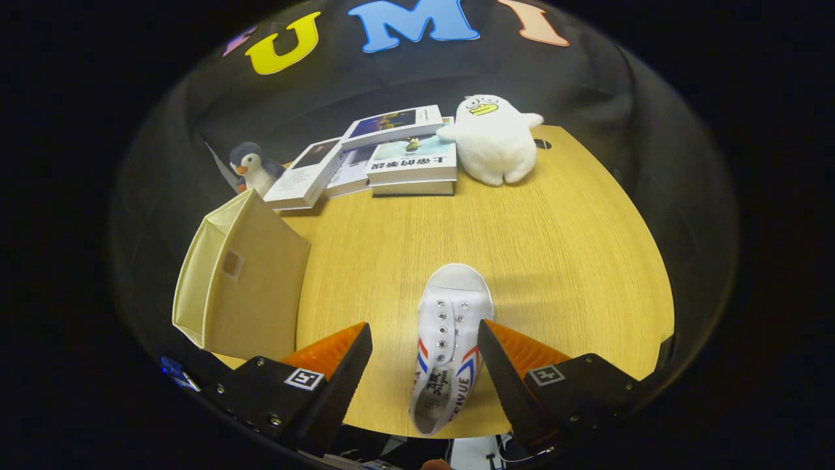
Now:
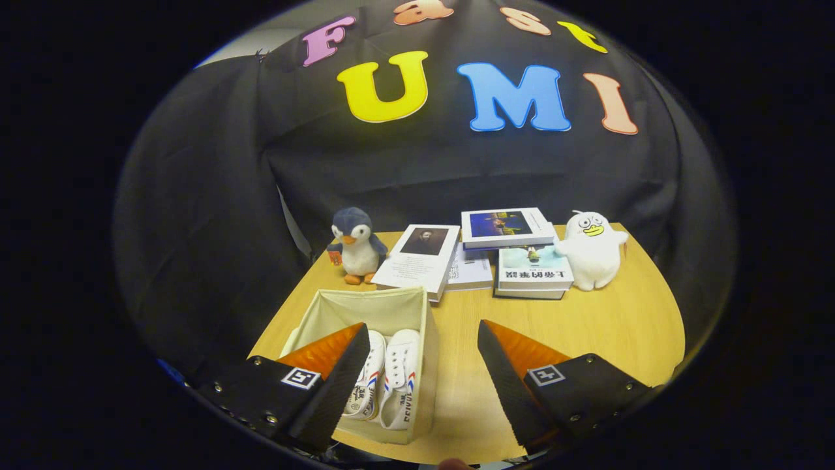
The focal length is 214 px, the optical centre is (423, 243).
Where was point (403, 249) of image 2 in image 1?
[295, 166]
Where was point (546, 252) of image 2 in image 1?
[431, 141]
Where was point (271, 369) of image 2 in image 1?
on the gripper
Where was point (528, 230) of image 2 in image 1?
[412, 122]
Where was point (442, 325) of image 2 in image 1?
[316, 233]
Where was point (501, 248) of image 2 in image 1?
[380, 143]
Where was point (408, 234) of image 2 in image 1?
[304, 153]
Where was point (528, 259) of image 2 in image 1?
[405, 149]
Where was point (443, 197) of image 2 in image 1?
[348, 116]
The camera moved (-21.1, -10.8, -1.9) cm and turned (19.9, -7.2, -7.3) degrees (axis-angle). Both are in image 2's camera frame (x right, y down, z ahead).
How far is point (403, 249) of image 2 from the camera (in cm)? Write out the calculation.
Same point in image 1: (295, 166)
Lens distortion: too large to triangulate
Depth ≈ 58.9 cm
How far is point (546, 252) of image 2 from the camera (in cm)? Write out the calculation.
Same point in image 1: (431, 141)
Lens distortion: too large to triangulate
Depth ≈ 46.4 cm
